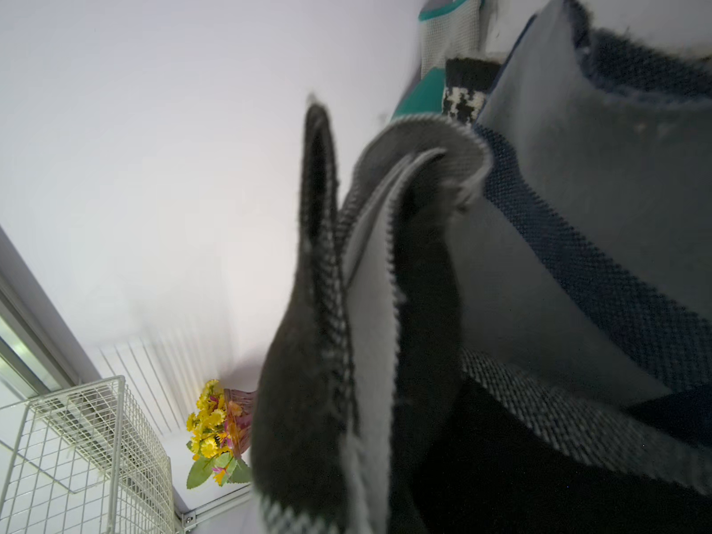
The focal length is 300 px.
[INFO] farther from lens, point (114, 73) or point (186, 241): point (186, 241)
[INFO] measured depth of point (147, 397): 43 cm
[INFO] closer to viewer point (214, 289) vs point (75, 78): point (75, 78)
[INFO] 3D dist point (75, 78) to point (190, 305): 23 cm
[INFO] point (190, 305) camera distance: 36 cm
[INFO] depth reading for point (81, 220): 25 cm
